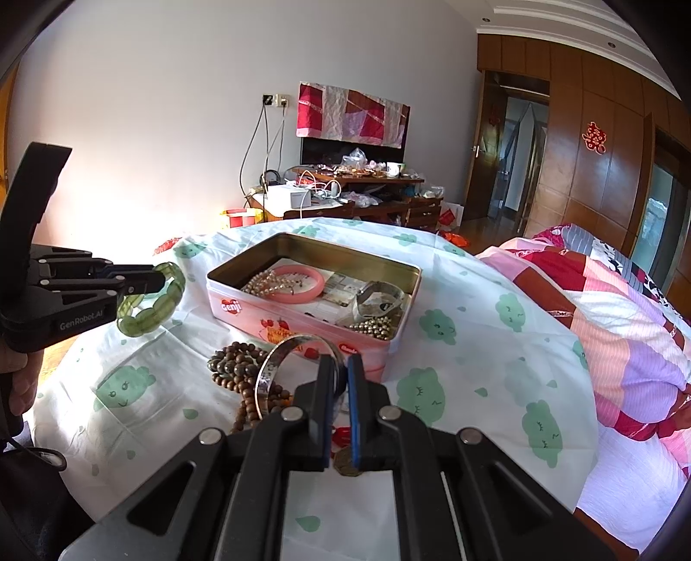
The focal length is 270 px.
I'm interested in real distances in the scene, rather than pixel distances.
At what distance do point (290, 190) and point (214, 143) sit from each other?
59.7 cm

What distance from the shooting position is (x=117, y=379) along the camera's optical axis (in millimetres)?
162

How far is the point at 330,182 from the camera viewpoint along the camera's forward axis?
1383 mm

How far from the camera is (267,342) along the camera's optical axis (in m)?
0.245

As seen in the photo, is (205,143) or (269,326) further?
(205,143)

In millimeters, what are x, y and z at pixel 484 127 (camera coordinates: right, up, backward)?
(1835, 2071, -2434)

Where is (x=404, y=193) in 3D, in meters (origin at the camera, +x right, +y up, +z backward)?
(0.501, 0.755, -1.834)

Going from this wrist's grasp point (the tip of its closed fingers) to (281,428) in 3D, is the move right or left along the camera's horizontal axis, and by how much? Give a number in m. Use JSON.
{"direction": "left", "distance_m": 0.017}

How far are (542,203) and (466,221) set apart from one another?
1.102 metres

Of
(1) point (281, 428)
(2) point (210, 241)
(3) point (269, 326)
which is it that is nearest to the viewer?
(1) point (281, 428)

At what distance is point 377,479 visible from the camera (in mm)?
139

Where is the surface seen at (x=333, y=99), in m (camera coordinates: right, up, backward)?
(-0.023, 1.198, -1.311)

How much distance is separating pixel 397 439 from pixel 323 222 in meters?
0.477

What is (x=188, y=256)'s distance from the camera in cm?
35.3

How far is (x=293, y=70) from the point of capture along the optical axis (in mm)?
1212

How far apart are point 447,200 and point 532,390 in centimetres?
299.4

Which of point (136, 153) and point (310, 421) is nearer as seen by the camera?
point (310, 421)

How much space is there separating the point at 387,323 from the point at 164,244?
1508 mm

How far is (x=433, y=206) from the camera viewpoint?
197.0 cm

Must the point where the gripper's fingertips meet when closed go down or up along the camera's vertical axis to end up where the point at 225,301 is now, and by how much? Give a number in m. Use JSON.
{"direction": "up", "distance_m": 0.029}

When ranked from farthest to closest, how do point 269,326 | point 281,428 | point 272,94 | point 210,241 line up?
point 272,94, point 210,241, point 269,326, point 281,428

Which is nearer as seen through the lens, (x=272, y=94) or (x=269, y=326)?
(x=269, y=326)

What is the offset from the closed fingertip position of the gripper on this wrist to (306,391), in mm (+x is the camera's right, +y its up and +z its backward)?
(-12, 1, 38)

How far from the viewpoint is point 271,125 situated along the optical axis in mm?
1359

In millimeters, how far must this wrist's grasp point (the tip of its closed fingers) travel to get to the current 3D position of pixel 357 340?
71

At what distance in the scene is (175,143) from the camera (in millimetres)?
1102

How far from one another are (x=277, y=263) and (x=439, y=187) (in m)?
1.890
